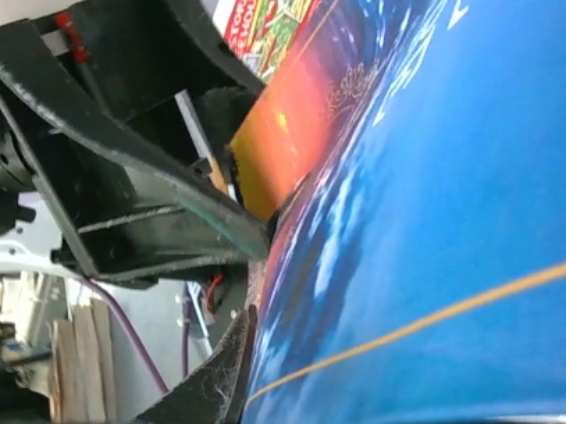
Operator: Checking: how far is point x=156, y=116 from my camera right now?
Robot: Roughly 0.25 m from the viewpoint.
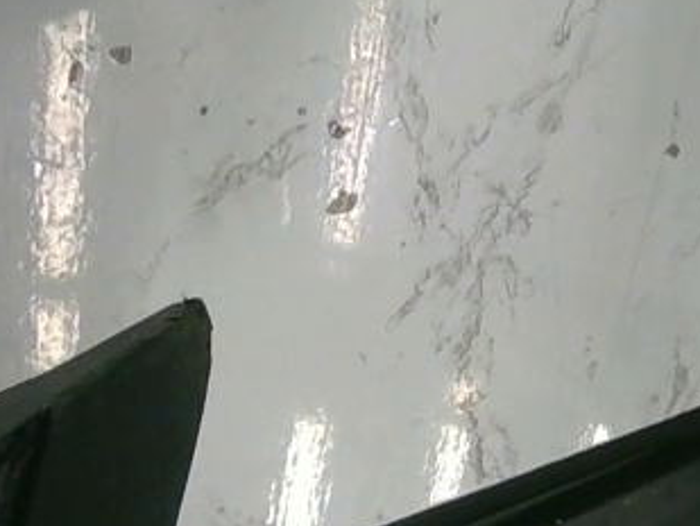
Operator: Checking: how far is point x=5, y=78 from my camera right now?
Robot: Roughly 0.21 m from the viewpoint.
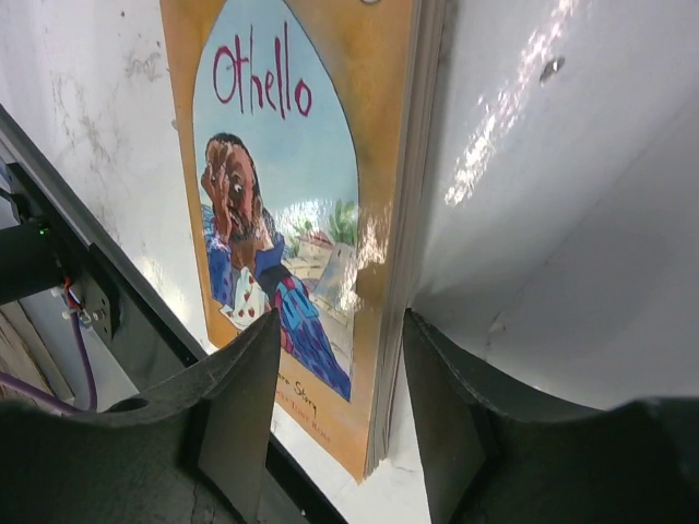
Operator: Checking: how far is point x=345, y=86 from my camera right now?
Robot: Roughly 0.12 m from the viewpoint.
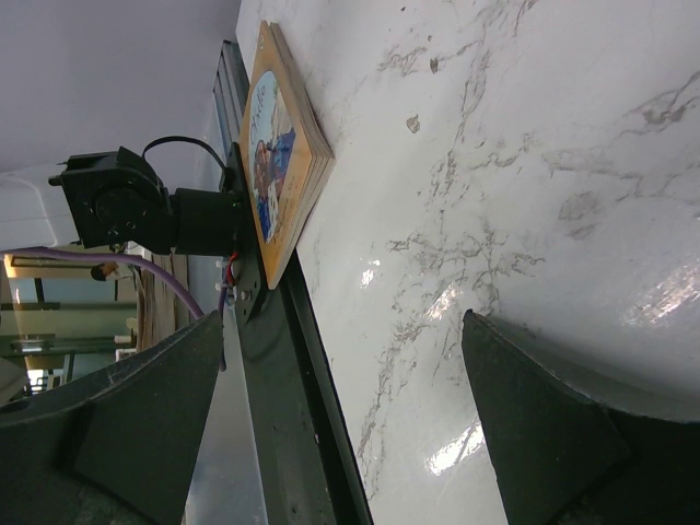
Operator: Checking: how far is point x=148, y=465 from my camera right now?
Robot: Roughly 0.09 m from the viewpoint.
